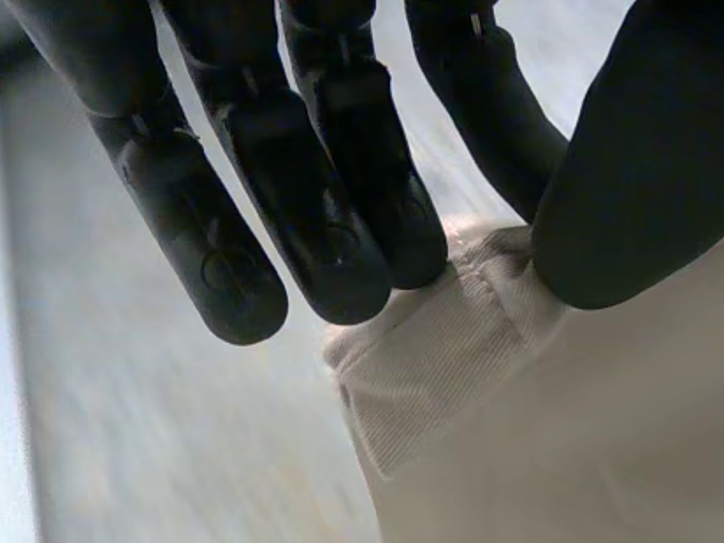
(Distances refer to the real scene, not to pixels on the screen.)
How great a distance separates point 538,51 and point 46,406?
75.1 cm

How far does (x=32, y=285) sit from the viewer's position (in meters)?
0.942

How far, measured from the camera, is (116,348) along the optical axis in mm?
829

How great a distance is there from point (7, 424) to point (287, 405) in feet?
0.997

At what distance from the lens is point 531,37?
94.7cm

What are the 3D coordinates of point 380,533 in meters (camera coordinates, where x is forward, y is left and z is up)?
(0.567, -0.015, -0.221)

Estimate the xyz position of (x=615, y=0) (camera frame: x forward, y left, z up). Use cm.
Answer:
(94.0, -34.6, 36.8)

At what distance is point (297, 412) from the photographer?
69.7cm

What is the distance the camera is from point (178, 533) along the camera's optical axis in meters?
0.655

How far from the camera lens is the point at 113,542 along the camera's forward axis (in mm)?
672

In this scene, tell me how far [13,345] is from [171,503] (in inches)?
12.37

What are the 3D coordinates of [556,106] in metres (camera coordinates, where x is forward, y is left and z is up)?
(0.852, -0.240, 0.204)

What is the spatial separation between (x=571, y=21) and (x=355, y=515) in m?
0.713

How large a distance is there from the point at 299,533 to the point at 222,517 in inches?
3.27

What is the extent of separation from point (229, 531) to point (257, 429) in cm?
10.4

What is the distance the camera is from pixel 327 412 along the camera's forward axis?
686 millimetres

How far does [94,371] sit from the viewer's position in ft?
2.678

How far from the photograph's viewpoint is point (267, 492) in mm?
652
